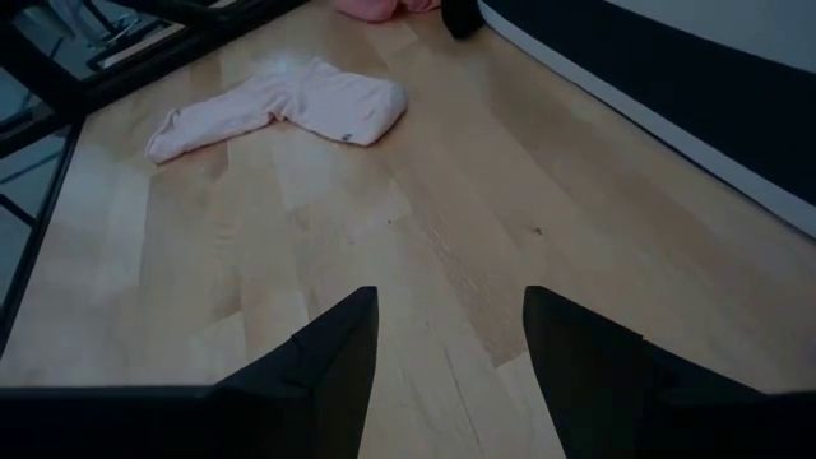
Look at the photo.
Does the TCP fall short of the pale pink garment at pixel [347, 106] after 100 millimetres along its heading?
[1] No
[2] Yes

2

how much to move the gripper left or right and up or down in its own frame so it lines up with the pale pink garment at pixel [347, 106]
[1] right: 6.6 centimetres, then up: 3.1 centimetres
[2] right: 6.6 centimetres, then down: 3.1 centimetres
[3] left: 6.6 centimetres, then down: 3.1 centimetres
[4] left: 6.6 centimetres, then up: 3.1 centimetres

4

